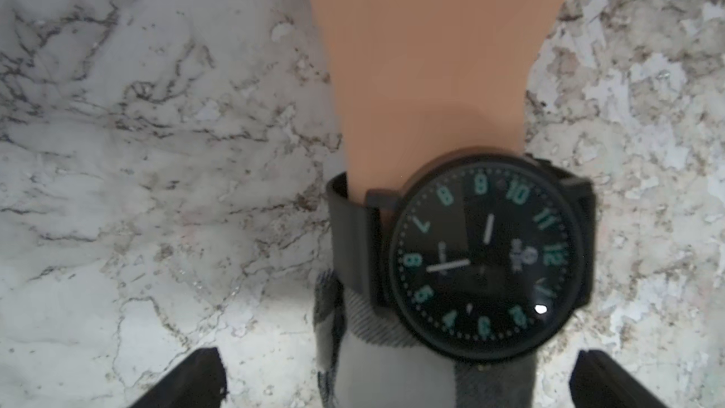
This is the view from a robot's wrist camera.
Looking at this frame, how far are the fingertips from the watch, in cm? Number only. 3.8
